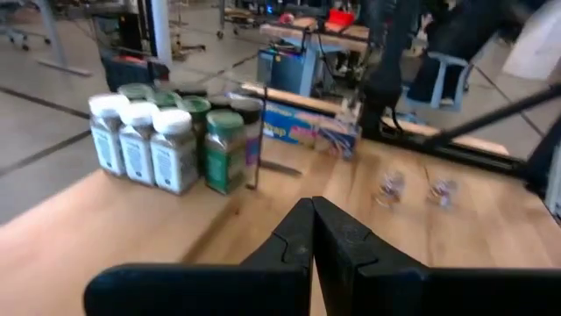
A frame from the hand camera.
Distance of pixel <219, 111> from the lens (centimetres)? 37.4 centimetres
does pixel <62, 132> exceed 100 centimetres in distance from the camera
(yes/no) yes
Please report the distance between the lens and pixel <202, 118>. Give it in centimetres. 36.8 centimetres
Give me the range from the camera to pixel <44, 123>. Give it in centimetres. 206.1 centimetres
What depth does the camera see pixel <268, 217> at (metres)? 0.432 metres
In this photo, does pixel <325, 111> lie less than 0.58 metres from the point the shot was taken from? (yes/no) no
